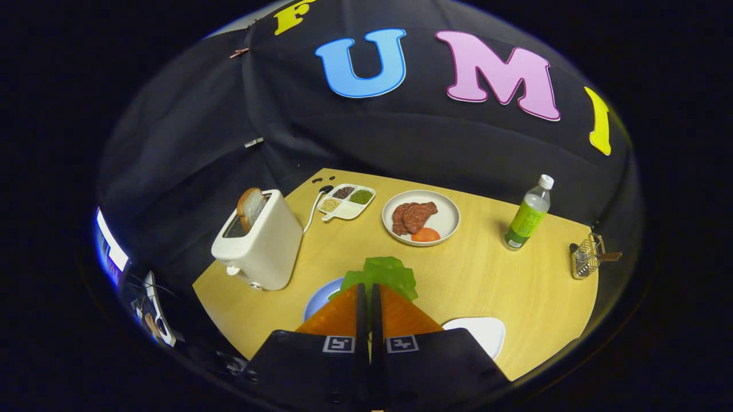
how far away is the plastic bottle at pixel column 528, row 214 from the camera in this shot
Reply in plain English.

The plastic bottle at pixel column 528, row 214 lies at roughly 27.1cm from the camera.

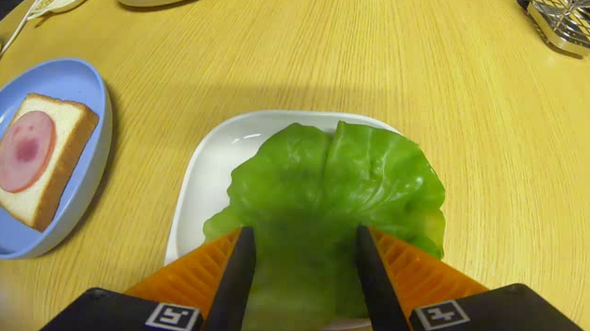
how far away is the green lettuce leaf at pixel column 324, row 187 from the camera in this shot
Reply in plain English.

The green lettuce leaf at pixel column 324, row 187 lies at roughly 15.7cm from the camera.

